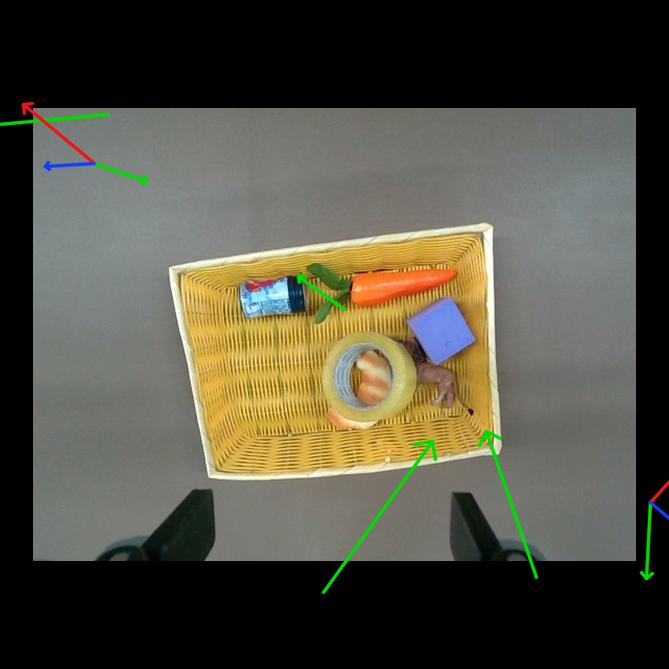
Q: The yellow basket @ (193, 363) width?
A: 384 millimeters
